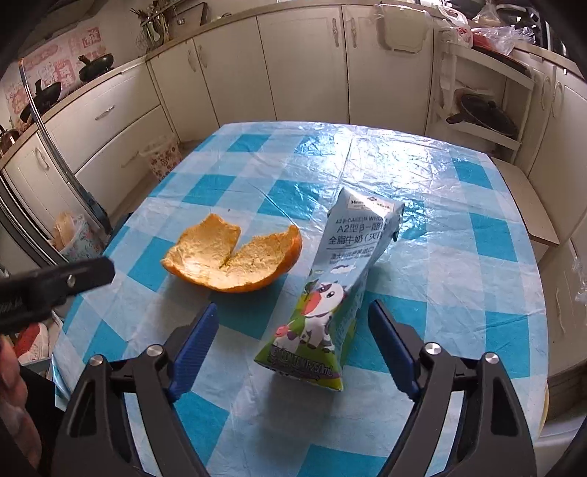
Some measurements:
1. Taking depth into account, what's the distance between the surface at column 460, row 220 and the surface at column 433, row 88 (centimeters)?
86.1 cm
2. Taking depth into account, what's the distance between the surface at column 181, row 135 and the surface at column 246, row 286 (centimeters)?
149.1 cm
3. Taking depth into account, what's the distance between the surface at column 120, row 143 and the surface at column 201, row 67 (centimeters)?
58.4 cm
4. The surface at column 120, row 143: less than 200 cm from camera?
Yes
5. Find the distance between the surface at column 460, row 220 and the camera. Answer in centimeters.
17.8 cm
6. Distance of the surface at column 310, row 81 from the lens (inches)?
31.5 in
